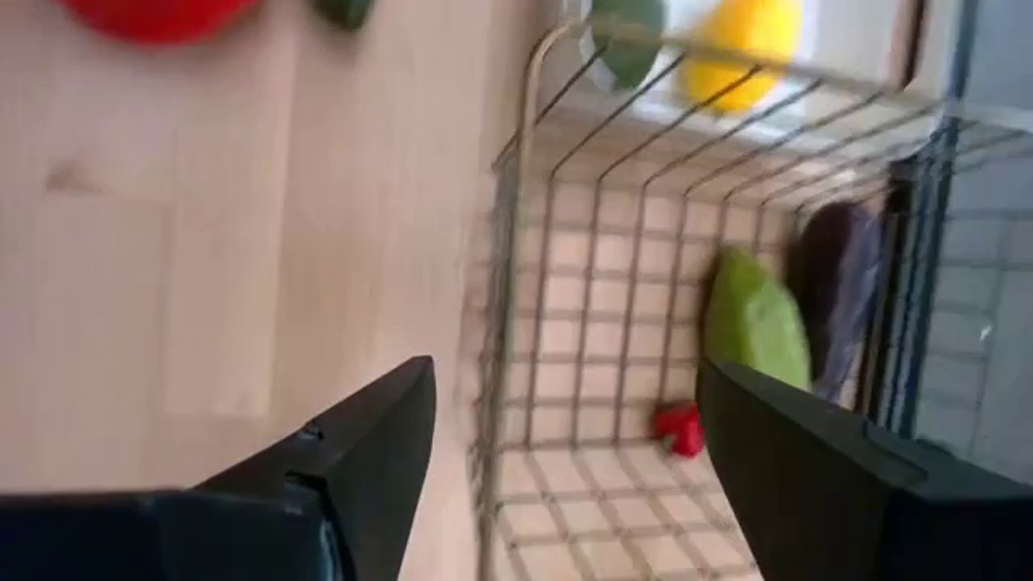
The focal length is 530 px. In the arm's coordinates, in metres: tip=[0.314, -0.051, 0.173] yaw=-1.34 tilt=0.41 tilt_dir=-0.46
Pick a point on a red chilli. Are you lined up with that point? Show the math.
Red chilli: pixel (681, 423)
Where the gripper would land: (498, 339)
Error right in the picture ≈ 0.135 m
Error up in the picture ≈ -0.068 m
Picture right, in the arm's axes = (cos(yaw), sin(yaw)) = (cos(-1.34), sin(-1.34)) = (0.229, -0.973)
Picture up, in the arm's axes = (-sin(yaw), cos(yaw)) = (0.973, 0.229)
Move = error right * picture right + error up * picture up = 0.135 * (0.229, -0.973) + (-0.068) * (0.973, 0.229) = (-0.035, -0.147) m
New position = tip + move = (0.314, -0.051) + (-0.035, -0.147) = (0.279, -0.198) m
Distance to move = sqrt((-0.035)^2 + (-0.147)^2) = 0.151 m
Lined up (within 0.02 m)? 0.151 >= 0.02, so no
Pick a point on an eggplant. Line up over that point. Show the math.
Eggplant: pixel (832, 276)
Where the gripper would land: (498, 339)
Error right in the picture ≈ 0.226 m
Error up in the picture ≈ 0.019 m
Picture right, in the arm's axes = (cos(yaw), sin(yaw)) = (cos(-1.34), sin(-1.34)) = (0.229, -0.973)
Picture up, in the arm's axes = (-sin(yaw), cos(yaw)) = (0.973, 0.229)
Move = error right * picture right + error up * picture up = 0.226 * (0.229, -0.973) + 0.019 * (0.973, 0.229) = (0.070, -0.216) m
New position = tip + move = (0.314, -0.051) + (0.070, -0.216) = (0.384, -0.267) m
Distance to move = sqrt(0.070^2 + (-0.216)^2) = 0.227 m
Lined up already (within 0.02 m)? 0.227 >= 0.02, so no
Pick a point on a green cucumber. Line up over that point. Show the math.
Green cucumber: pixel (759, 323)
Where the gripper would land: (498, 339)
Error right in the picture ≈ 0.169 m
Error up in the picture ≈ -0.008 m, ignoring height (the point only appears above the landing spot because of the viewpoint)
Picture right, in the arm's axes = (cos(yaw), sin(yaw)) = (cos(-1.34), sin(-1.34)) = (0.229, -0.973)
Picture up, in the arm's axes = (-sin(yaw), cos(yaw)) = (0.973, 0.229)
Move = error right * picture right + error up * picture up = 0.169 * (0.229, -0.973) + (-0.008) * (0.973, 0.229) = (0.031, -0.166) m
New position = tip + move = (0.314, -0.051) + (0.031, -0.166) = (0.345, -0.217) m
Distance to move = sqrt(0.031^2 + (-0.166)^2) = 0.169 m
Lined up already (within 0.02 m)? 0.169 >= 0.02, so no
